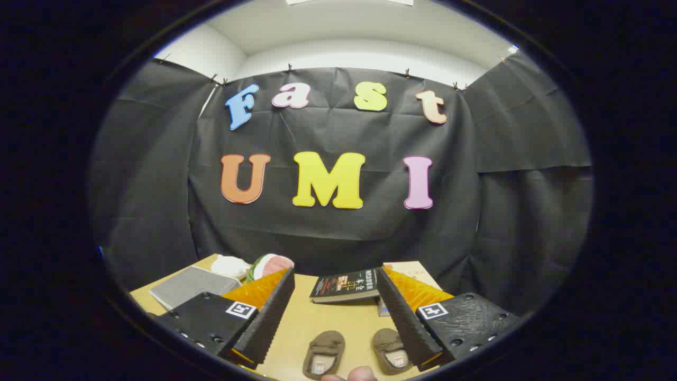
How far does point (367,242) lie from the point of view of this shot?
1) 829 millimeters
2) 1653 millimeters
1
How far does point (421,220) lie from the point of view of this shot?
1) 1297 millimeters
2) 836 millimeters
2
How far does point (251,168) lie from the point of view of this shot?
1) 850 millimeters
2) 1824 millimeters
1
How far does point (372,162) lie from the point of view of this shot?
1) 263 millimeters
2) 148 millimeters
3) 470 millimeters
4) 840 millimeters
4
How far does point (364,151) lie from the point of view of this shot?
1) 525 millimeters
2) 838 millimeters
2
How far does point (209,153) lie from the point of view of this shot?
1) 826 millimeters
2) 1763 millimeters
1
